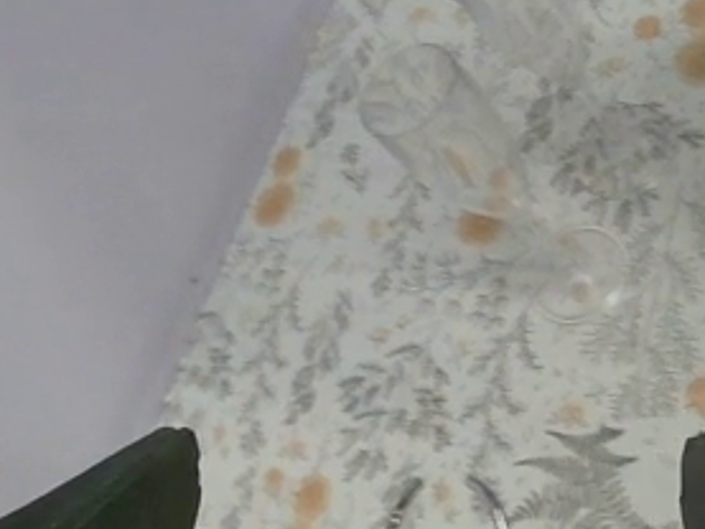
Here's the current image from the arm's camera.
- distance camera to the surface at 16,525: 11 cm
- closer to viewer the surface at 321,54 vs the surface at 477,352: the surface at 477,352
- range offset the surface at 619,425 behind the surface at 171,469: 42 cm
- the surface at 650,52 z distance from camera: 67 cm
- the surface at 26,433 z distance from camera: 73 cm
